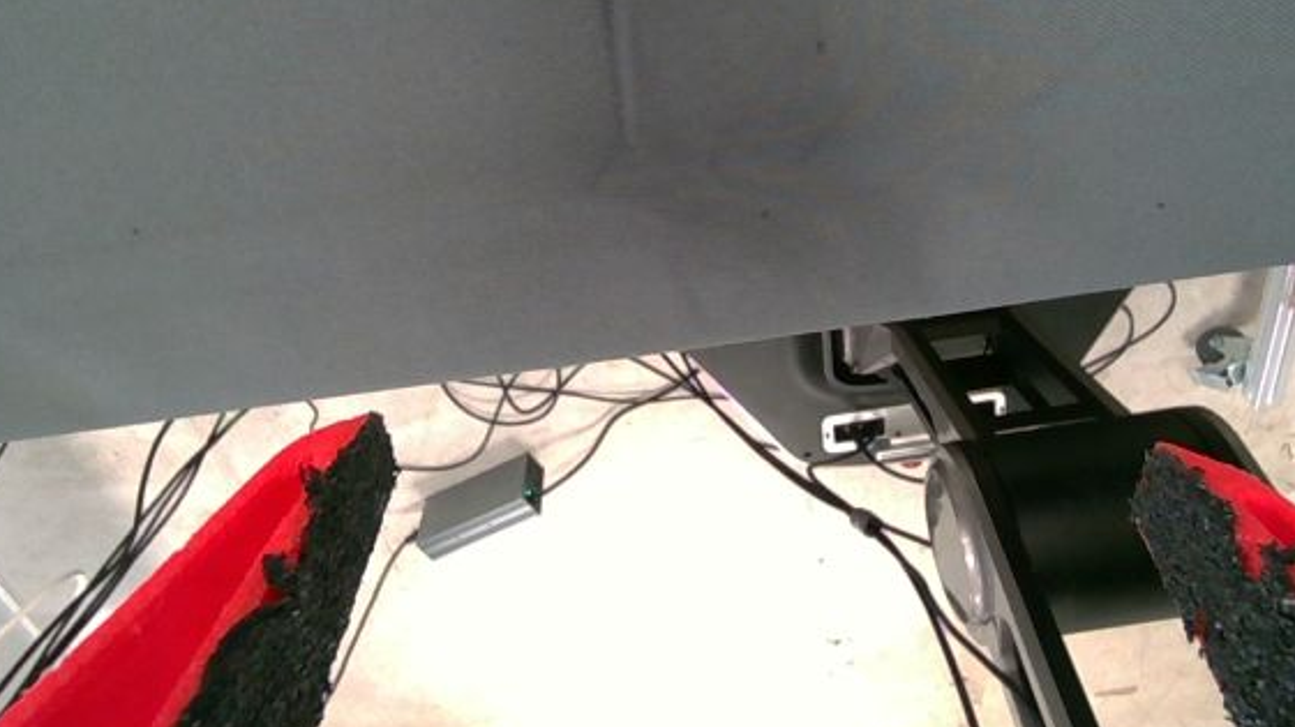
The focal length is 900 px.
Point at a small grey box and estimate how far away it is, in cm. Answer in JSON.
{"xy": [488, 504], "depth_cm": 140.5}
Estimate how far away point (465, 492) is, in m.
1.45
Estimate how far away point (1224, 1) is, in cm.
20.9
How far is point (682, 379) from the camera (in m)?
1.39
